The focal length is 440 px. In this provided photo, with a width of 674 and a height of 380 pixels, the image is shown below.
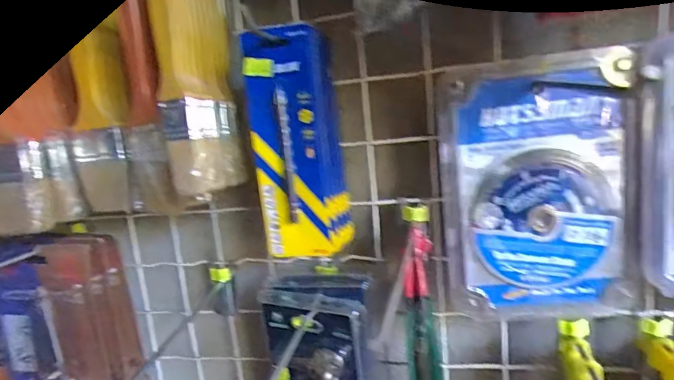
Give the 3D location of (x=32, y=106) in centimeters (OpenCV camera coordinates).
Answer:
(-25.9, -7.1, 37.0)

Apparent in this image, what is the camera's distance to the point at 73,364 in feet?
1.439

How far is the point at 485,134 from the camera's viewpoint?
32.0 cm

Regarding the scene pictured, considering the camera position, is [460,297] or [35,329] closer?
[460,297]

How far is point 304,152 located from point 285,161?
0.051 ft

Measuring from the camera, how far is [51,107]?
38.3 centimetres

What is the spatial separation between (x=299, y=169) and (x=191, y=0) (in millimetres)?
151

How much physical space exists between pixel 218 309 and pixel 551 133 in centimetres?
34.0

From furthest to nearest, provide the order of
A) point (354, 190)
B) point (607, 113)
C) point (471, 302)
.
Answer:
point (354, 190), point (471, 302), point (607, 113)

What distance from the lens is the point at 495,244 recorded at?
0.333 meters

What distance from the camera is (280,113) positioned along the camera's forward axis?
315mm

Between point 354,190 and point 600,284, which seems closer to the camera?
point 600,284

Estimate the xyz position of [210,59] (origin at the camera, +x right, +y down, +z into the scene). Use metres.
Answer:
(-0.098, -0.101, 0.335)

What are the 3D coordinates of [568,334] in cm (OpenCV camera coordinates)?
(18.7, 11.7, 35.2)

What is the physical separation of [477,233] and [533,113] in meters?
0.097

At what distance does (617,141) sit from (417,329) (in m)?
0.200

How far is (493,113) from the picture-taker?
32.0 cm

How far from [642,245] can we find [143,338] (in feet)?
1.503

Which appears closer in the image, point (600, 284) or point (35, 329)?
point (600, 284)

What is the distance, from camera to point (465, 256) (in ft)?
1.123

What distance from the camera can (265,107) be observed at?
31.3cm

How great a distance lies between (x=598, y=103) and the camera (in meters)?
0.311

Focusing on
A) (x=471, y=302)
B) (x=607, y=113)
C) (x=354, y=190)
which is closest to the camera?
(x=607, y=113)
